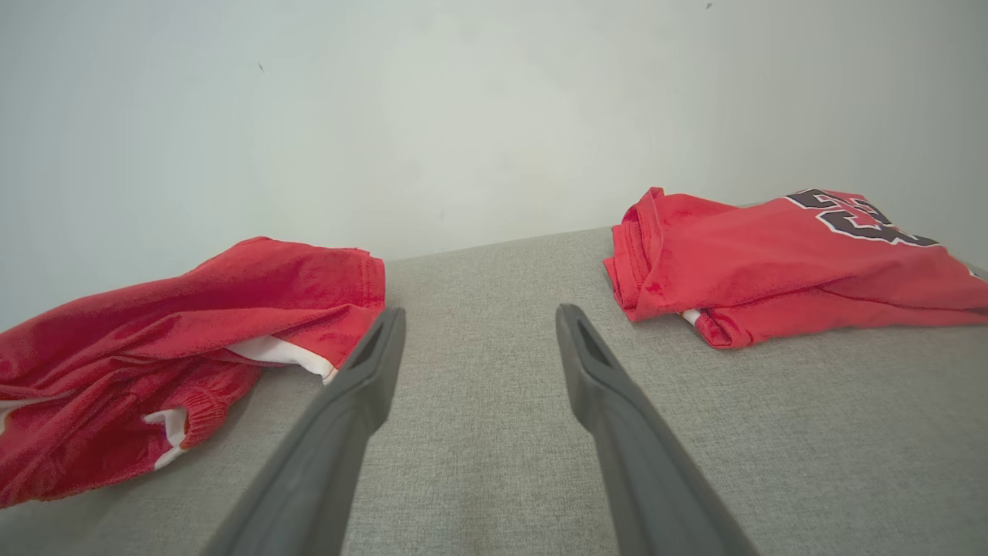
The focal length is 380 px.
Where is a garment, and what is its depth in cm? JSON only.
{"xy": [128, 367], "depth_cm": 21.1}
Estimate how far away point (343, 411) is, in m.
0.073
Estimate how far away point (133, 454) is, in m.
0.204
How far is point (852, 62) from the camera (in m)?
0.457
